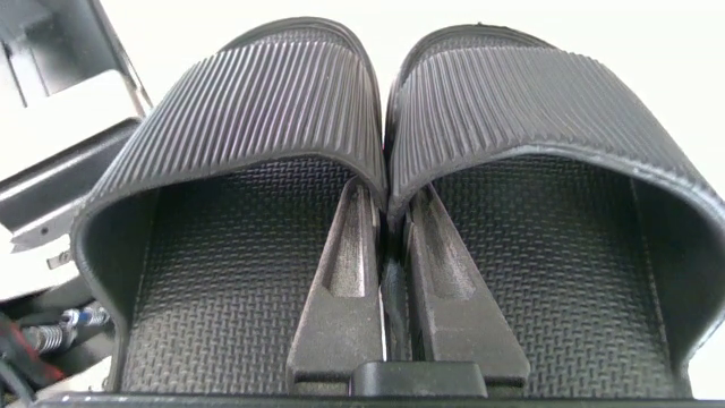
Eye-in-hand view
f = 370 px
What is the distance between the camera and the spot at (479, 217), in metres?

About 0.115 m.

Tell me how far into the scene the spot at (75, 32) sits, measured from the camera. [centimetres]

About 35.8 cm.

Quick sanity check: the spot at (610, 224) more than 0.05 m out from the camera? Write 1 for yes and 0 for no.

1

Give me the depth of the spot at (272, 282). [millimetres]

About 110 mm.

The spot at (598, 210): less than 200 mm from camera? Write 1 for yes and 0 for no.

1

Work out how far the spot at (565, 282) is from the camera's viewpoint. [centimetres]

About 10.4 cm.

